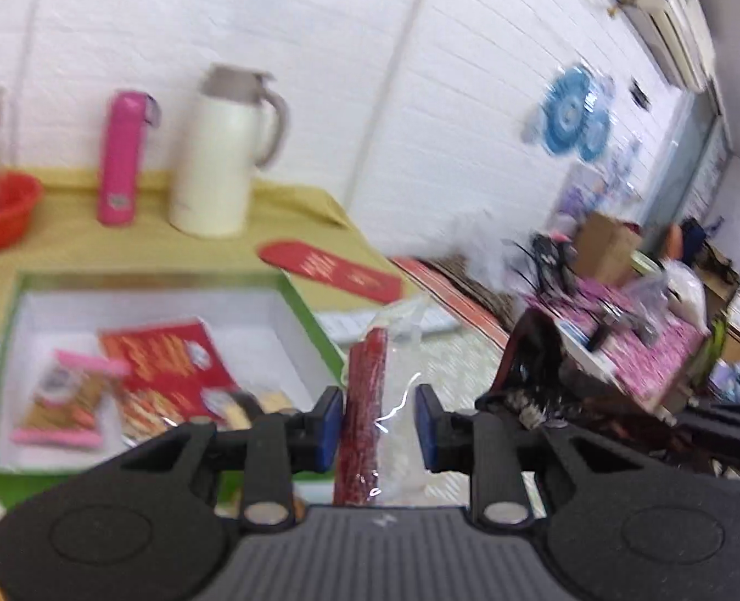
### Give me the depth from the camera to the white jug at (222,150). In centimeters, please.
53.8 cm

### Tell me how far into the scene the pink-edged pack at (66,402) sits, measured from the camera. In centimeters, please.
23.3 cm

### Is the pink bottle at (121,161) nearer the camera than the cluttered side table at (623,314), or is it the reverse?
the pink bottle

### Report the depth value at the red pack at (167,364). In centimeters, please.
32.5 cm

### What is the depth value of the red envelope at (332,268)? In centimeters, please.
62.8 cm

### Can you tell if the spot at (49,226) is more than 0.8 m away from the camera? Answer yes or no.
no

